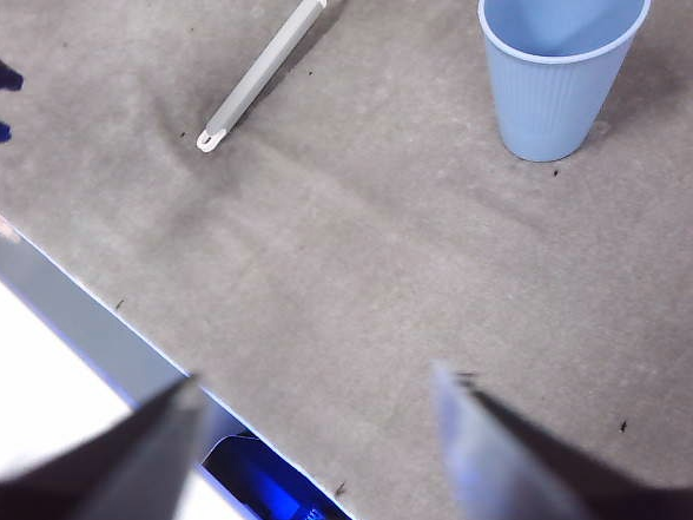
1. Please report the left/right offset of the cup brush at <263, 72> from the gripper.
For the cup brush at <263, 72>: 5.2 centimeters left.
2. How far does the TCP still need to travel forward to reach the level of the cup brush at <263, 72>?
Estimated 37.2 centimeters.
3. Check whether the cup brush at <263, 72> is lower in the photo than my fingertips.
No.
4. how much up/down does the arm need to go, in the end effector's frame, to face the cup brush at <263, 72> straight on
Target offset 7.4 centimeters up.
